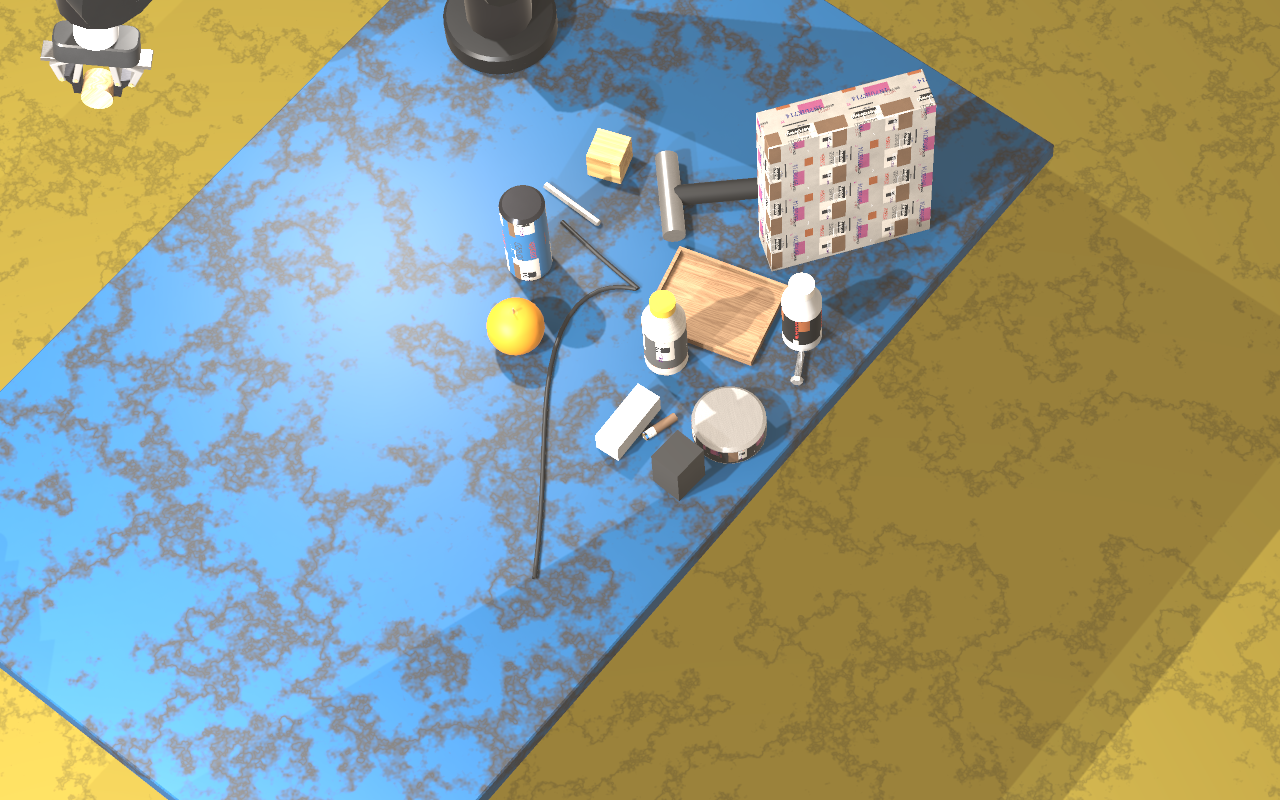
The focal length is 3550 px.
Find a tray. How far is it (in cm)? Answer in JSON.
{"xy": [723, 304], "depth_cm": 410.8}
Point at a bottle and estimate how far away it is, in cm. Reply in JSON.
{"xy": [801, 313], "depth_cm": 400.5}
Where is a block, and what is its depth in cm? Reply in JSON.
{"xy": [678, 465], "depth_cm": 394.6}
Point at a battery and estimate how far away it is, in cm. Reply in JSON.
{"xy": [659, 426], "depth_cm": 402.7}
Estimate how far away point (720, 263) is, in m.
4.126
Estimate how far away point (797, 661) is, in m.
4.777
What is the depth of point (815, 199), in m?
4.017
